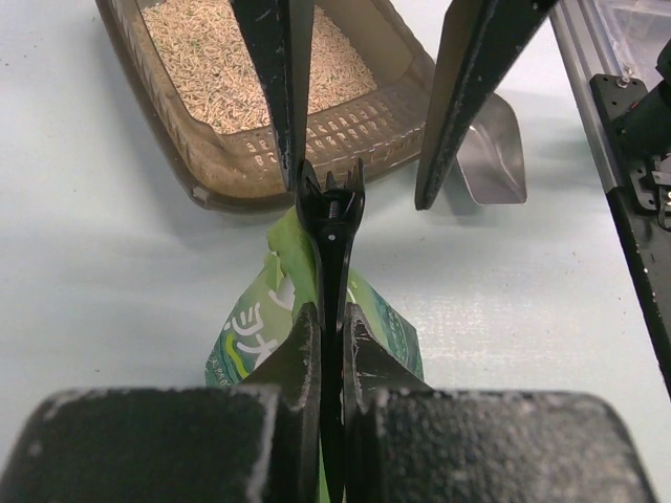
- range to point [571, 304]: 379 millimetres.
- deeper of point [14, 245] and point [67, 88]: Point [67, 88].
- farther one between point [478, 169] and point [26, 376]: Point [478, 169].
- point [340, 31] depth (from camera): 478 millimetres.
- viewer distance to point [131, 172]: 374 millimetres.
